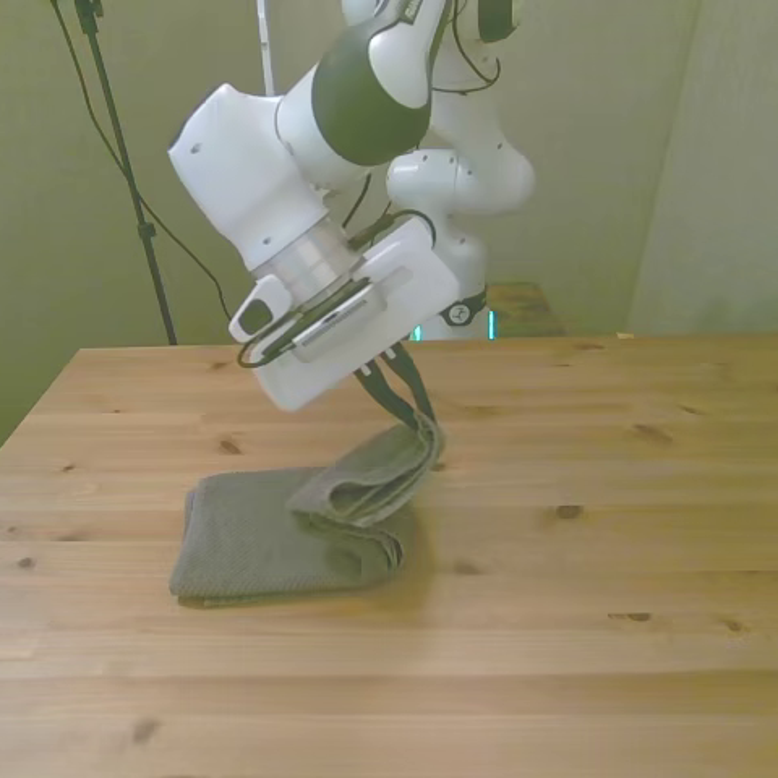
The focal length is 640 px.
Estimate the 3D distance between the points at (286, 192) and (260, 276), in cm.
7.3
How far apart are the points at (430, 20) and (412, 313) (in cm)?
25.3
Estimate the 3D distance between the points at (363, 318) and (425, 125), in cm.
16.6
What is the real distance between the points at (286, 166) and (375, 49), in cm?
10.9
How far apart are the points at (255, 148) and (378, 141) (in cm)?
9.6
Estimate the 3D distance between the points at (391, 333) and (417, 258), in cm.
6.9
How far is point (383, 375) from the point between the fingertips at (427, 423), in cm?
7.0
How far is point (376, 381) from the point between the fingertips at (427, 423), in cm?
7.1
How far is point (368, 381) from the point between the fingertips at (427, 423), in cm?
7.6
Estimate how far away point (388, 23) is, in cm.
50.7
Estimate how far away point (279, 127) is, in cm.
54.5
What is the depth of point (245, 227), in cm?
51.7
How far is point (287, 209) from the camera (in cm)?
51.6
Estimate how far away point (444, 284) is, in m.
0.557
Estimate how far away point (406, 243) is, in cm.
54.4
